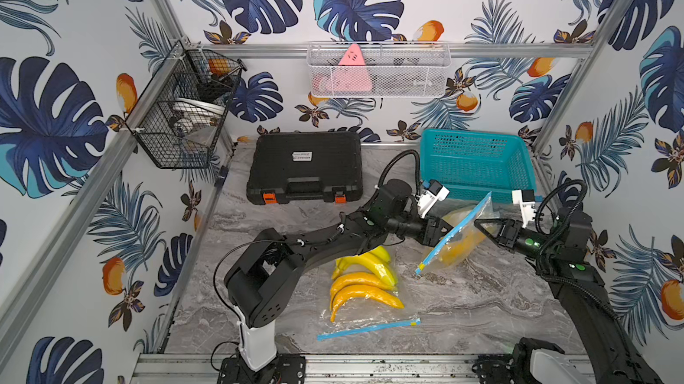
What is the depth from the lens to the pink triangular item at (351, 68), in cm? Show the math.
Opposite edges: (351, 44), (351, 91)
True size ≈ 12.8 cm
Size in the image = 91 - 44 = 47 px
Focal length ≈ 320 px
Distance = focal length * true size / size in the image = 320 * 12.8 / 47 = 87.1 cm
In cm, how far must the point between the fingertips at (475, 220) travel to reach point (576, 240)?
21.2
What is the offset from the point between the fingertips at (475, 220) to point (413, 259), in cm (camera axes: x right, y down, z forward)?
-12.3, 13.5, 17.8
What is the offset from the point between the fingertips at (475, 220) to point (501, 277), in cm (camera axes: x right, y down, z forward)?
12.3, 17.8, 14.3
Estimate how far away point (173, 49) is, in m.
0.916
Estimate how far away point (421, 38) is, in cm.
94.5
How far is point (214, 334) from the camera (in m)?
0.824
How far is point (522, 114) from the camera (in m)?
1.176
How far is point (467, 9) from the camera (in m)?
0.876
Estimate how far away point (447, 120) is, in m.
1.202
